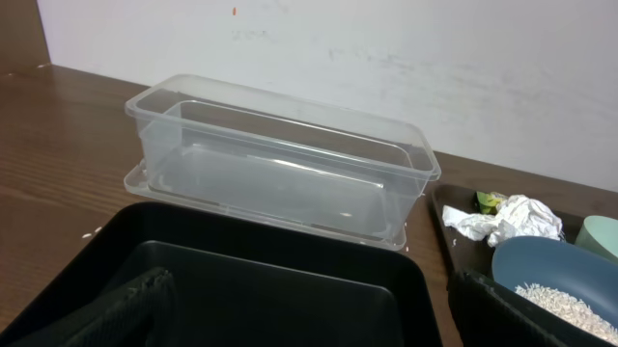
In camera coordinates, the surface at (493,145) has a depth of 0.60 m.
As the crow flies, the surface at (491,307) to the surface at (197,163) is 0.31 m.
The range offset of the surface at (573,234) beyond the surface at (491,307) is 0.37 m.
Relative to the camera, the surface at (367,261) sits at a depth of 0.29 m.
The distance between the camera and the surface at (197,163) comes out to 0.34 m.
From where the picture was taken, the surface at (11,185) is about 0.32 m away.
